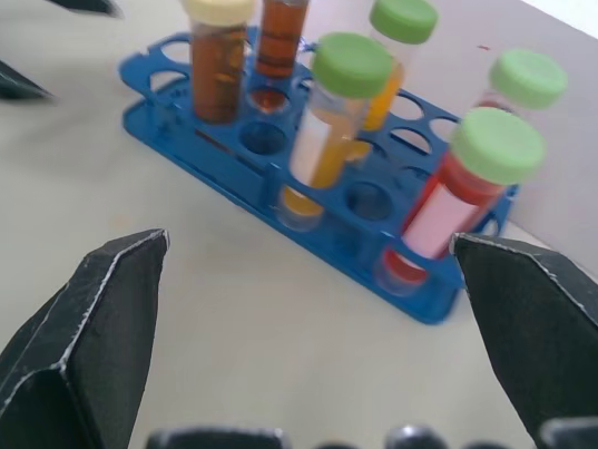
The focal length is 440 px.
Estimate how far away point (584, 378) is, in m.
0.063
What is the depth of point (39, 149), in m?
0.268
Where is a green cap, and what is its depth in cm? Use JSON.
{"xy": [353, 67], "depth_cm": 18.4}
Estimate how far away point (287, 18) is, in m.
0.261
